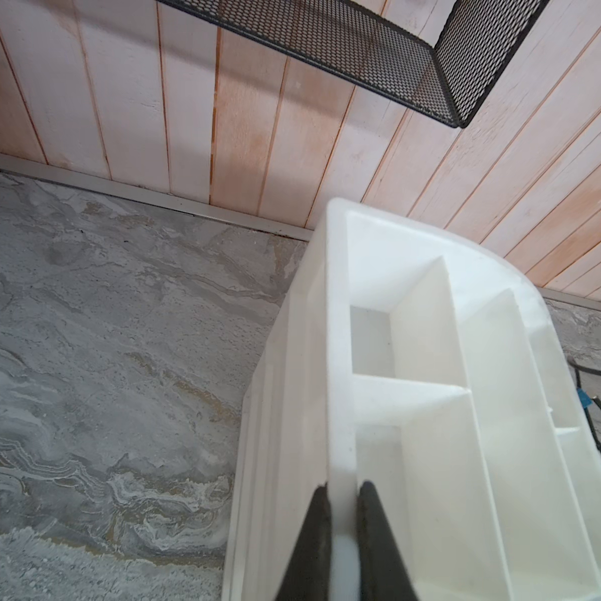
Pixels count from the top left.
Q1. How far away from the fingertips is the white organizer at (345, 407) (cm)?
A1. 2 centimetres

